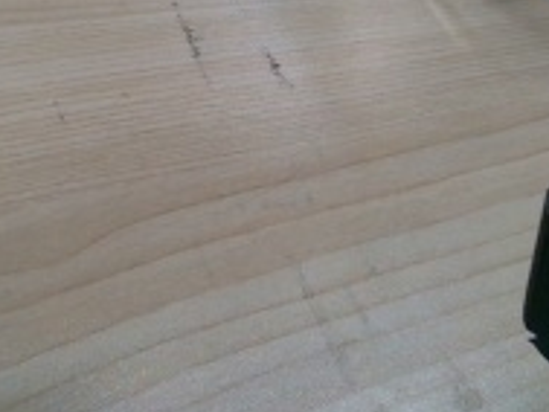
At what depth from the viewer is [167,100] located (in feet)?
0.765

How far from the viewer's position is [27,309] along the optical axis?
0.559 ft

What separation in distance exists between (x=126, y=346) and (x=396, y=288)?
81 mm

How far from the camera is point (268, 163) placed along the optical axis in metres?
0.221

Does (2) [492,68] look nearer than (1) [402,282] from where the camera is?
No

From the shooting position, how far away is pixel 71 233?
189 mm

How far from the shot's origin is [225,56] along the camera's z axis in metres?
0.255

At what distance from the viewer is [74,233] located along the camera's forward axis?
0.621 feet

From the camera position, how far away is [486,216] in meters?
0.221

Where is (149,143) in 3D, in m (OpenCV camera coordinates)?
(-0.044, -0.022, 0.218)

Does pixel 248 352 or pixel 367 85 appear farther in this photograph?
pixel 367 85

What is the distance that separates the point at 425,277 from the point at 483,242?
0.026m

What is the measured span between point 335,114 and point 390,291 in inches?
3.00

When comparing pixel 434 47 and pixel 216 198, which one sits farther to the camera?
pixel 434 47

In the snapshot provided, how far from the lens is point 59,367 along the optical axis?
162 millimetres

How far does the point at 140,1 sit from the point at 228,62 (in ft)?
0.180

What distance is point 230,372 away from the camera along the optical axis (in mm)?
170

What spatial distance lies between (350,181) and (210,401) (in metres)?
0.092

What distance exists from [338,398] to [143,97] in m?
0.128

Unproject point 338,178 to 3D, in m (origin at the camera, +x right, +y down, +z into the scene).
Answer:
(0.021, -0.010, 0.221)

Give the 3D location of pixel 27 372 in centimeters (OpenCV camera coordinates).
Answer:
(-6.5, 4.4, 15.9)
